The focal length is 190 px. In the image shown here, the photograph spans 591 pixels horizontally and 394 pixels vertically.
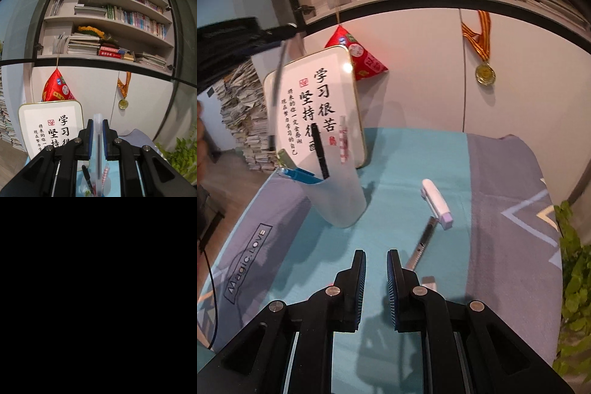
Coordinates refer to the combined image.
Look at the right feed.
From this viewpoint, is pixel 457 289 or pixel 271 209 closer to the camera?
pixel 457 289

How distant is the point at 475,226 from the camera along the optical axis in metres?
0.234

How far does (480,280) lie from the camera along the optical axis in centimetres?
18.6

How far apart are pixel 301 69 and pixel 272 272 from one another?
0.354m

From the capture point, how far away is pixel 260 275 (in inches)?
8.36

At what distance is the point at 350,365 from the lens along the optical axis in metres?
0.134

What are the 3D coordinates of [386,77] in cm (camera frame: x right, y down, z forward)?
(-1.5, -37.5, 50.0)

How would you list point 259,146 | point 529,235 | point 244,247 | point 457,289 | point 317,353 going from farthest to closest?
point 259,146, point 244,247, point 529,235, point 457,289, point 317,353

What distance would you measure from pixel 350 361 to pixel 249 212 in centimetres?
34.0

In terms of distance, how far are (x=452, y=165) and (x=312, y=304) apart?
0.303 m

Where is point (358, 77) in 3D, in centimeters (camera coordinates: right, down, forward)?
(-9.6, -35.5, 46.1)

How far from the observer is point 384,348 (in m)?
0.148

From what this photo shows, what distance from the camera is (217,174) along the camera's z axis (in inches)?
62.46

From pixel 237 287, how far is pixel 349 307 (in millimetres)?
282

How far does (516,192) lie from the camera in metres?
0.259

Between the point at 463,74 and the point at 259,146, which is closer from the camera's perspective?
the point at 463,74

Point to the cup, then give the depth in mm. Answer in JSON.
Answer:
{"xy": [338, 197], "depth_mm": 214}

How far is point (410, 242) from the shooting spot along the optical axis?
0.765ft
